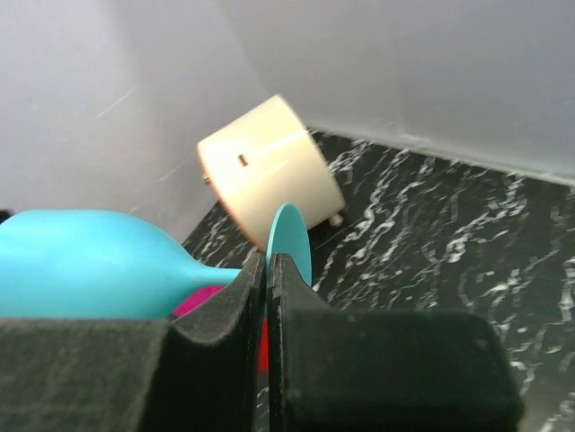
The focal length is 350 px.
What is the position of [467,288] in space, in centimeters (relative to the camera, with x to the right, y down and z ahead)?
(27.3, 10.5, 53.5)

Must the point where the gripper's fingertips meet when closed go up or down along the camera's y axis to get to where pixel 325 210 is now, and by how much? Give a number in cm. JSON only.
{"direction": "up", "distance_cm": 3.3}

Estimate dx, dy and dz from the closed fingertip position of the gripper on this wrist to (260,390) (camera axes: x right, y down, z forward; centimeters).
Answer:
(0.2, 2.1, -7.1)

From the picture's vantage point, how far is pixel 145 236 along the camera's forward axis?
19.2 centimetres

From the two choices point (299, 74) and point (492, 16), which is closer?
point (492, 16)

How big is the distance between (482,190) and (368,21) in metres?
0.351

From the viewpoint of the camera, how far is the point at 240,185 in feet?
1.778

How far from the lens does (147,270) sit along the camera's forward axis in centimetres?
17.6

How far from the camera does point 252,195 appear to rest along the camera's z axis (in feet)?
1.791

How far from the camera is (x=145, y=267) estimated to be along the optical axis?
0.176 meters

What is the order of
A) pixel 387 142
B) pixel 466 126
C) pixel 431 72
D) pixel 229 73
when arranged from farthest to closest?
1. pixel 229 73
2. pixel 387 142
3. pixel 466 126
4. pixel 431 72

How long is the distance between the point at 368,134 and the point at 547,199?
37.4cm

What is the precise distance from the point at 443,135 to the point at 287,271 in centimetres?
67.1

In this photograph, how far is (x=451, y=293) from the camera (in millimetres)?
541

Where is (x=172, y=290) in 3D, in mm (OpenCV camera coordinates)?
(-58, 36, 177)

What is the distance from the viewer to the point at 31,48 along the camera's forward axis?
579 mm

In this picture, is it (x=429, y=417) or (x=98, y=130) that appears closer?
(x=429, y=417)

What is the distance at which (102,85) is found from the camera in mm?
669

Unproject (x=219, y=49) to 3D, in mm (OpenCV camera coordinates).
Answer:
(-158, -390, 811)

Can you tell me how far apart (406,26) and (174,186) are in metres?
0.588

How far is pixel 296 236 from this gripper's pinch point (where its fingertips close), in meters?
0.045

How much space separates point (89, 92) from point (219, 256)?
412 millimetres

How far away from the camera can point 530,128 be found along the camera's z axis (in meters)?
0.559

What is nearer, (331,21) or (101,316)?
(101,316)

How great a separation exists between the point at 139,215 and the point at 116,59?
326 mm

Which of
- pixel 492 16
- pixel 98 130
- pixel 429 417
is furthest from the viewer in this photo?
pixel 98 130

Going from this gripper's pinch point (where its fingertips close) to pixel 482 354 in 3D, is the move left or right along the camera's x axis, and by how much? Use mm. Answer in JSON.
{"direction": "right", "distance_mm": 26}
